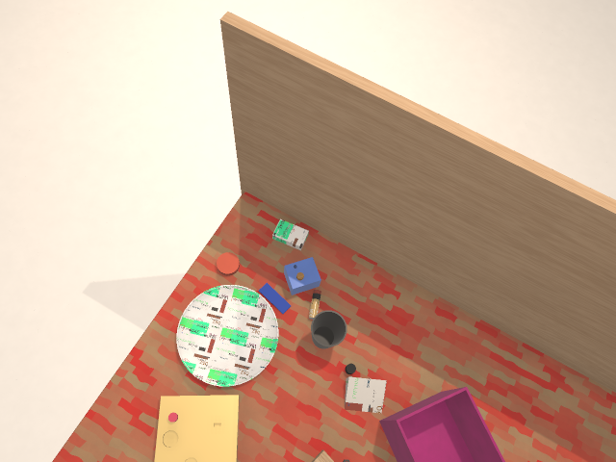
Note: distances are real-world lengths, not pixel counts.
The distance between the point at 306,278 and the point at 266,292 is 4.0 inches.
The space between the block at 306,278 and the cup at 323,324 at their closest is 3.2 inches.
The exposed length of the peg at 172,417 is 0.4 inches.
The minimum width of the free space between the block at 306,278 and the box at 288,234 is 1.5 inches.
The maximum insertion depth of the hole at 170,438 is 0.2 inches.
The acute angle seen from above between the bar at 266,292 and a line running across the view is 43°.
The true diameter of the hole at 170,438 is 1.2 inches.
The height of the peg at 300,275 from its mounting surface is 0.4 inches.
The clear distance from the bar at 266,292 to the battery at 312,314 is 1.7 inches.
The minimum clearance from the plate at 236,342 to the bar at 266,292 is 0.4 inches.
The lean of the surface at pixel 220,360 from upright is 90°.
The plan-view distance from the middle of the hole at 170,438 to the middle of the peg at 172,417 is 1.5 inches.
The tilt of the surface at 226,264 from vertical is 90°.
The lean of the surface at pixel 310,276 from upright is 89°.
